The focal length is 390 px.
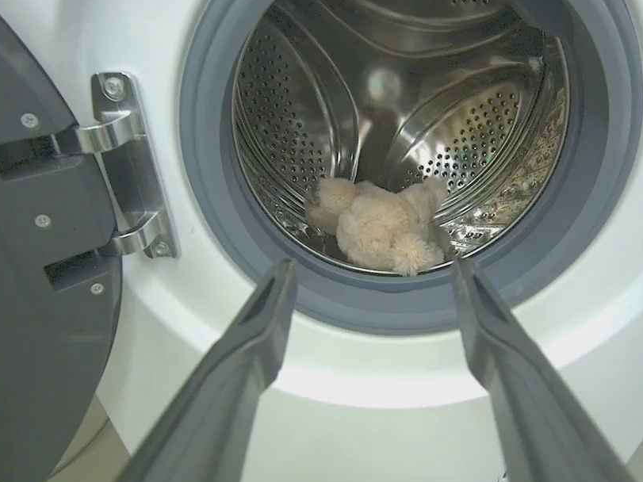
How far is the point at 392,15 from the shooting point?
0.562 meters

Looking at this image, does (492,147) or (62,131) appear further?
(492,147)

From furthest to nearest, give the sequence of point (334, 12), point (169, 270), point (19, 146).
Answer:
1. point (334, 12)
2. point (169, 270)
3. point (19, 146)

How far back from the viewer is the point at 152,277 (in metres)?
0.357

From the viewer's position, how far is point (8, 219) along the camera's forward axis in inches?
9.46

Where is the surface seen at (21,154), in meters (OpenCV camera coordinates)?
(-0.172, -0.050, 0.247)

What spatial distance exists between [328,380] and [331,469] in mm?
146

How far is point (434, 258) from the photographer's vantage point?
433 mm

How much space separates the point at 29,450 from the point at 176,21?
0.309m

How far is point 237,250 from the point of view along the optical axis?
34.0cm

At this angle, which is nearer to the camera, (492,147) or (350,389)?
(350,389)

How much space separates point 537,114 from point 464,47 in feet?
0.540

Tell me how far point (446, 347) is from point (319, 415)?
0.152m

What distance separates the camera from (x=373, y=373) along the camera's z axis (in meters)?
0.403

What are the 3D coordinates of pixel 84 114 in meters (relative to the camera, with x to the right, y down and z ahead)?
(-0.157, -0.084, 0.284)

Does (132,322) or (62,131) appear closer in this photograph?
(62,131)

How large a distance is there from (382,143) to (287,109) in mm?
166

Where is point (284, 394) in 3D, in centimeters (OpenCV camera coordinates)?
(-3.7, 15.4, 39.8)

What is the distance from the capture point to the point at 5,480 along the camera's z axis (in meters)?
0.289

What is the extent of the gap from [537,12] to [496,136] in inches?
15.95

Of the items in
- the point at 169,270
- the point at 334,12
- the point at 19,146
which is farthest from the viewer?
the point at 334,12

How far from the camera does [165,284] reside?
14.26 inches

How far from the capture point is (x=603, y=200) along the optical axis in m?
0.284
